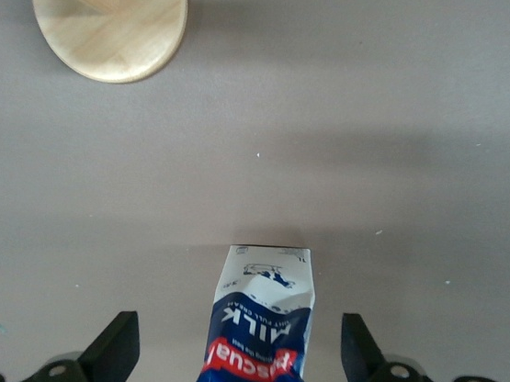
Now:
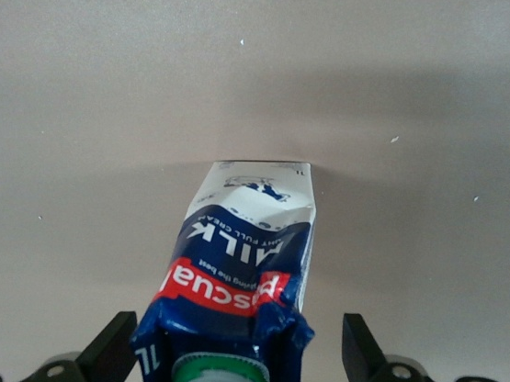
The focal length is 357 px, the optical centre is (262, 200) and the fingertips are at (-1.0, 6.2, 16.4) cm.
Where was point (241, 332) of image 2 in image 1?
out of view
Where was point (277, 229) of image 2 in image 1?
[285, 312]
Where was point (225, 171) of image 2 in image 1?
[242, 257]
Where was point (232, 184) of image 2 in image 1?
[249, 272]
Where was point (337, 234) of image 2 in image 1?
[333, 309]
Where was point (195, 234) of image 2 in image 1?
[227, 318]
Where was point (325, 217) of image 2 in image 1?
[323, 294]
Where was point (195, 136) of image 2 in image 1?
[216, 224]
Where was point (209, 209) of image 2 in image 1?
[235, 296]
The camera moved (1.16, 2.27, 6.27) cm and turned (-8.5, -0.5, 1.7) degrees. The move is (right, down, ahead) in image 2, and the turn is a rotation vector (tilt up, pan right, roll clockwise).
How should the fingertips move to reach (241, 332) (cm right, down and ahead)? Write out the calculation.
Match in image 1: out of view, so can't triangulate
Estimated depth ≈ 11.3 cm
Right of the camera = (x - centre x) · depth / focal length = (241 - 262) · 11.3 / 357 = -0.7 cm
Down from the camera = (y - centre y) · depth / focal length = (332 - 200) · 11.3 / 357 = 4.2 cm
From the fingertips = (right, down, depth) - fingertips = (-0.7, 4.2, 11.3) - (-1.0, 6.2, 16.4) = (0.3, -2.0, -5.1) cm
Would closing now pinch that exact spot? no
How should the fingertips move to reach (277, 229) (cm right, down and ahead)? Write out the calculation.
Match in image 1: (285, 312)
Lens distortion: small
Without the rotation = (285, 312) rotated by (8.5, 0.5, -1.7) degrees = (290, 255)
Shift in y = 255 - 229 = 26 px
Pixels from centre = 255 - 200 = 55 px
Depth = (focal length · move down - pixels from centre · move ahead) / shift = (357 · 2.27 - 55 · 6.27) / 26 = (810.39 - 344.85) / 26 = 465.54 / 26 = 17.9 cm
Right of the camera = (x - centre x) · depth / focal length = (277 - 262) · 17.9 / 357 = 0.8 cm
Down from the camera = (y - centre y) · depth / focal length = (229 - 200) · 17.9 / 357 = 1.5 cm
From the fingertips = (right, down, depth) - fingertips = (0.8, 1.5, 17.9) - (-1.0, 6.2, 16.4) = (1.8, -4.7, 1.5) cm
Would closing now pinch that exact spot? no
